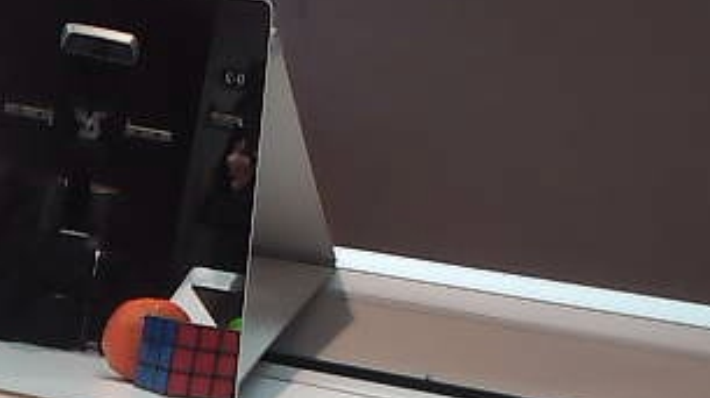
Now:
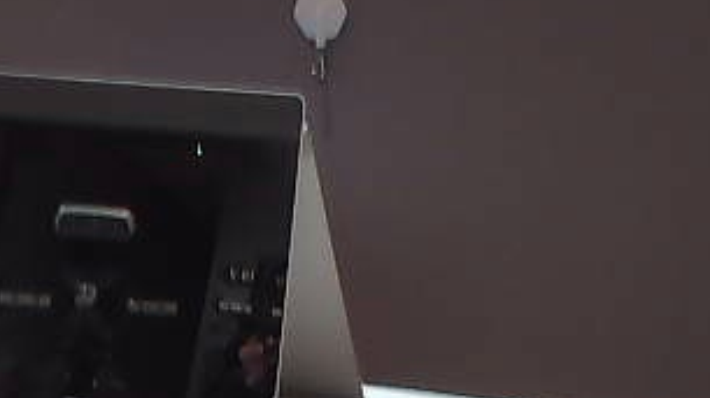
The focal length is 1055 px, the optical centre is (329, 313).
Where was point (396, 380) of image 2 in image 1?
[362, 244]
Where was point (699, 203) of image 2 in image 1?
[650, 90]
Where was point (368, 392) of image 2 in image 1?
[339, 252]
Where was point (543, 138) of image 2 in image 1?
[507, 23]
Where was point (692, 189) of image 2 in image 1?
[644, 77]
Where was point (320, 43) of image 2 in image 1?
out of view
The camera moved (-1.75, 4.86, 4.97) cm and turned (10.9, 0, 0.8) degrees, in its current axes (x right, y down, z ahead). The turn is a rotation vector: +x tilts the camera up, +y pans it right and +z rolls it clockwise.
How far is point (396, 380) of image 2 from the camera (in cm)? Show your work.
In image 1: (362, 244)
Lens distortion: small
With the camera's turn undone = (362, 244) rotated by (-10.9, 0, -0.8) degrees = (363, 445)
Shift in y = 445 - 380 = 65 px
Pixels from centre = 445 - 313 = 132 px
Depth = (focal length * move down - pixels from centre * move ahead) / shift = (1055 * 4.86 - 132 * 4.97) / 65 = (5127.3 - 656.04) / 65 = 4471.26 / 65 = 68.8 cm
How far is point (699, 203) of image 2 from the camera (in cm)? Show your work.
In image 1: (650, 90)
Lens distortion: small
With the camera's turn undone = (650, 90) rotated by (-10.9, 0, -0.8) degrees = (641, 290)
Shift in y = 290 - 203 = 87 px
Pixels from centre = 290 - 313 = -23 px
Depth = (focal length * move down - pixels from centre * move ahead) / shift = (1055 * 4.86 - (-23) * 4.97) / 87 = (5127.3 - (-114.31)) / 87 = 5241.61 / 87 = 60.2 cm
